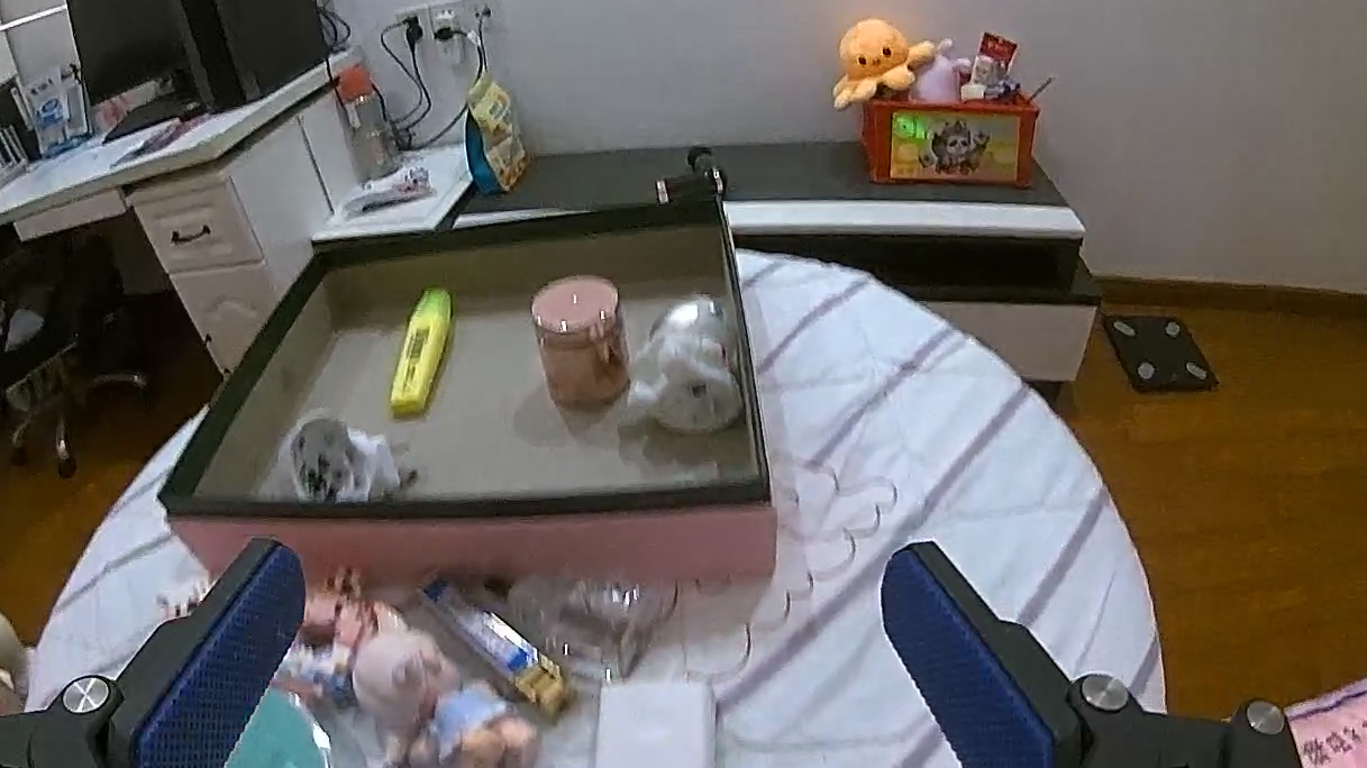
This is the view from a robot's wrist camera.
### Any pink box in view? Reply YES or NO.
YES

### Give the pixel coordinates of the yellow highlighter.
(419, 353)

